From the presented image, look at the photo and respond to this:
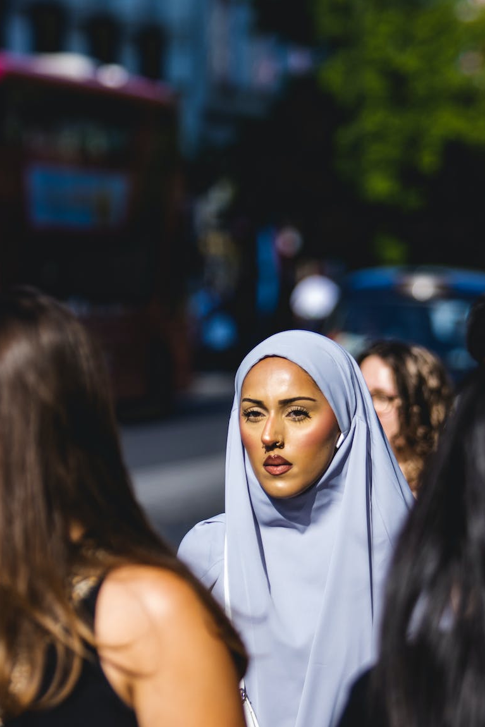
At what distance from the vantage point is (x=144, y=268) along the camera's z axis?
30.3 metres

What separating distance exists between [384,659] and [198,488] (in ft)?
54.2

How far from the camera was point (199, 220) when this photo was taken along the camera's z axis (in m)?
65.2

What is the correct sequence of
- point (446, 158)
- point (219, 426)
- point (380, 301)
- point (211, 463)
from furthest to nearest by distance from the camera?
point (446, 158) > point (219, 426) > point (211, 463) > point (380, 301)

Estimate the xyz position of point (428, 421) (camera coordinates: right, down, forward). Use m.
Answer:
(0.55, 0.17, 7.70)

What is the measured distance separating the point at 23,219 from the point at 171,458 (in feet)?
13.2

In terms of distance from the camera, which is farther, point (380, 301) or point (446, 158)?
point (446, 158)

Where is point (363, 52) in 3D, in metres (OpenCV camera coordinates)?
(2.38, -6.10, 50.86)

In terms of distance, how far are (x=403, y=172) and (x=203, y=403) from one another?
58.9 feet

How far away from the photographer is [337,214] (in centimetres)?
5335

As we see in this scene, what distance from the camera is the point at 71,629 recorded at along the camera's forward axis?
3.44 m

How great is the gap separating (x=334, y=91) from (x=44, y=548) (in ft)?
161

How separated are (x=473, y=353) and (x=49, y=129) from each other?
20.5m

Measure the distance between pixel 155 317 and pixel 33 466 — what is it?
27061 mm

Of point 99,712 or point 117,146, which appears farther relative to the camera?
point 117,146

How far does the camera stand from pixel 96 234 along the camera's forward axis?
29.1 metres

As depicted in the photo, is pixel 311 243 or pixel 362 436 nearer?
pixel 362 436

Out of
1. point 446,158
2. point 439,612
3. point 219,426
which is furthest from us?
point 446,158

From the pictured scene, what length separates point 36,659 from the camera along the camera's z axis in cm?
341

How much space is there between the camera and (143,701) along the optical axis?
346 cm

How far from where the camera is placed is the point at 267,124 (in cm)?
5336

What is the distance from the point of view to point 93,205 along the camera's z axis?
29.2 meters

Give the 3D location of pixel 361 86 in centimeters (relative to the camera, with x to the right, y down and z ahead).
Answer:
(236, -549, 5142)
